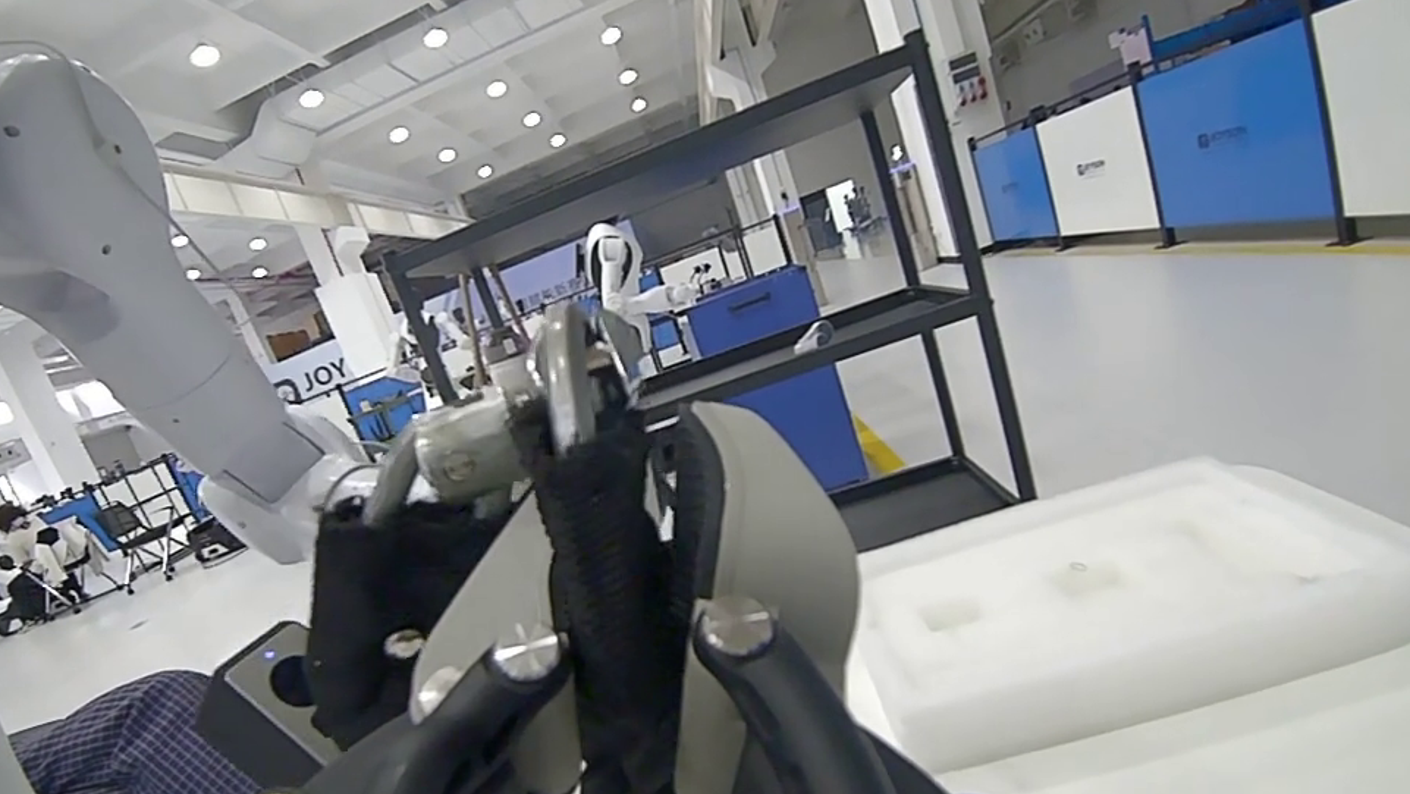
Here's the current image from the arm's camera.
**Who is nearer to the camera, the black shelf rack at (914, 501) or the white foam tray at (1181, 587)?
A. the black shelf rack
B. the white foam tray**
B

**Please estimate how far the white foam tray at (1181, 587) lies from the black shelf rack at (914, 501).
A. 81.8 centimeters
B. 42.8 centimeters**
A

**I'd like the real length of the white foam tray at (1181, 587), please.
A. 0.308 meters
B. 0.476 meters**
A

